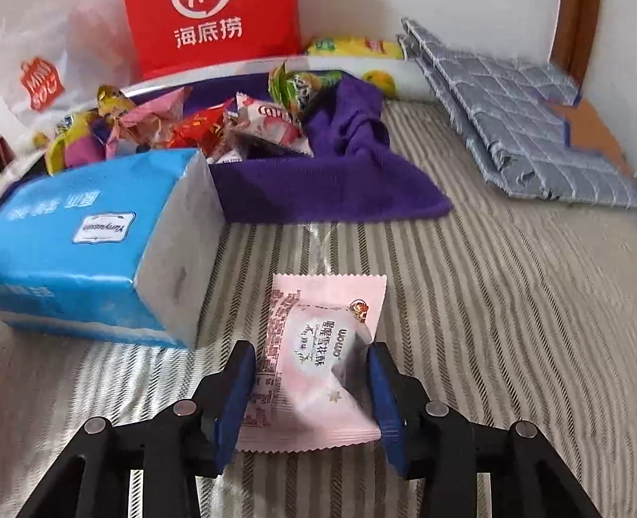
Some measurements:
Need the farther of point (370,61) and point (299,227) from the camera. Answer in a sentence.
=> Point (370,61), it's more distant.
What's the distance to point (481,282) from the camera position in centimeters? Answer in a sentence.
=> I'd say 14.8 centimetres.
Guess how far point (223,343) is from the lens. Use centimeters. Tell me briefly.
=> Roughly 12.8 centimetres.
